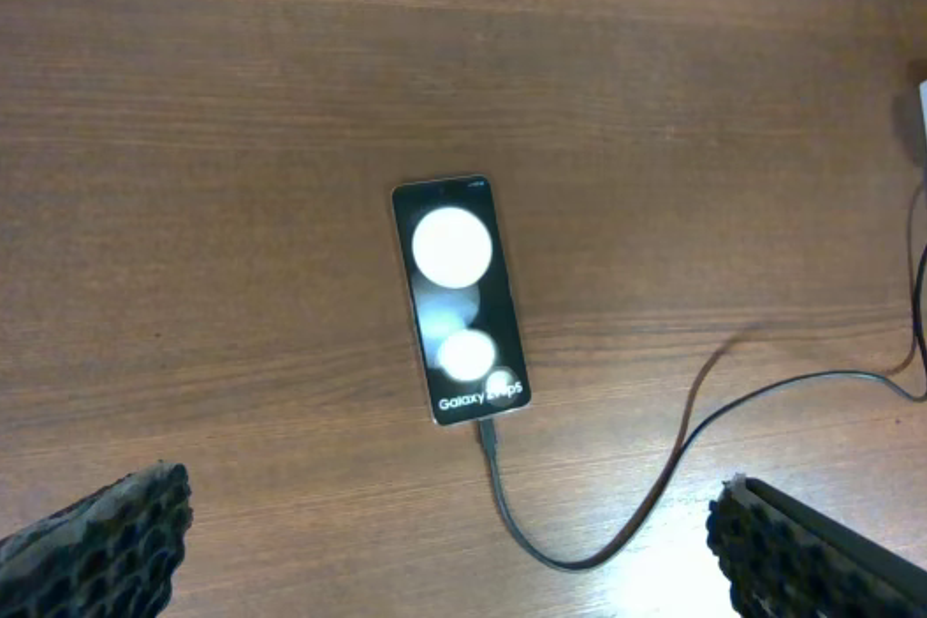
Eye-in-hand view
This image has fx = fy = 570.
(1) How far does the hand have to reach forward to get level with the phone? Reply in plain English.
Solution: Around 0.279 m to go.
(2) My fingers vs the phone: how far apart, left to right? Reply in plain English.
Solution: From here, 0.001 m right.
